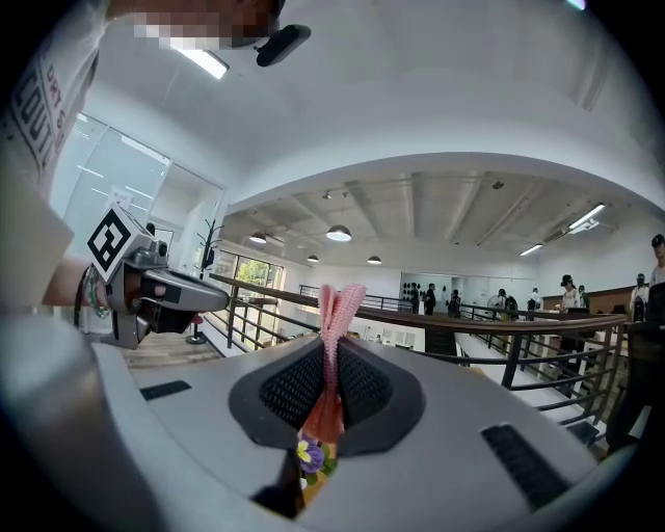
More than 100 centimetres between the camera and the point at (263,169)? yes
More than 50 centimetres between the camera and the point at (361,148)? yes
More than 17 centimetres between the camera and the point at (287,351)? no
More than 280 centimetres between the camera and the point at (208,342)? no
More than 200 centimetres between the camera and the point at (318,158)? no
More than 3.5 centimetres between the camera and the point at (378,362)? yes
